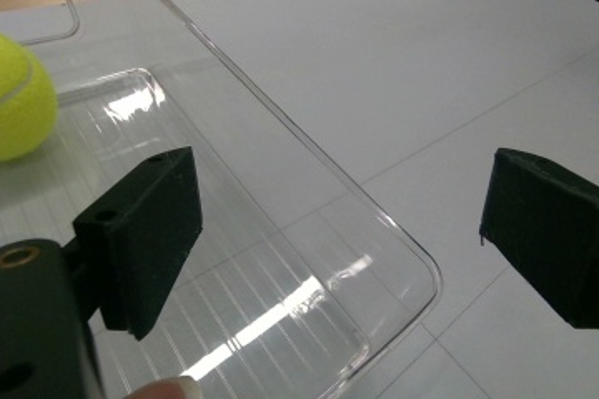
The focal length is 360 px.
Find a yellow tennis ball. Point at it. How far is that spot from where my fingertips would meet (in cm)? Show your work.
Where the fingertips would meet: pixel (335, 184), depth ≈ 10.8 cm
Yellow tennis ball: pixel (0, 95), depth ≈ 16.5 cm
Ahead = object depth − fingertip depth = 16.5 − 10.8 = 5.7 cm
Right of the fingertips ≈ -15.2 cm
Down from the fingertips ≈ -4.3 cm
Total distance = √(ahead² + right² + down²) = √(5.7² + (-15.2)² + (-4.3)²) = 16.8 cm
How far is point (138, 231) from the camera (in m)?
0.072
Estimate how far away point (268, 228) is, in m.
0.194
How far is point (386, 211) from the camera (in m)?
0.213
